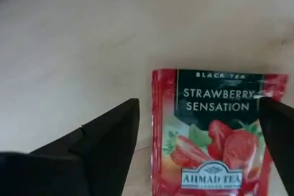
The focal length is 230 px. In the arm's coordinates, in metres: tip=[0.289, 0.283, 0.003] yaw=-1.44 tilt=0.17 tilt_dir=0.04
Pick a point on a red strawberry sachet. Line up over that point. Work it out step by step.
Red strawberry sachet: at (216, 128)
Going straight down, the gripper lands at: (200, 106)
Offset right in the image: about 0.008 m
Offset up in the image: about -0.011 m
Image right, in the arm's axes = (cos(yaw), sin(yaw)) = (cos(-1.44), sin(-1.44)) = (0.130, -0.991)
Image up, in the arm's axes = (-sin(yaw), cos(yaw)) = (0.991, 0.130)
Move = offset right * image right + offset up * image up = 0.008 * (0.130, -0.991) + (-0.011) * (0.991, 0.130) = (-0.010, -0.009) m
Goal = tip + move = (0.289, 0.283) + (-0.010, -0.009) = (0.279, 0.274) m
Distance to move = sqrt((-0.010)^2 + (-0.009)^2) = 0.013 m
Already lined up (within 0.02 m)? 0.013 < 0.02, so yes
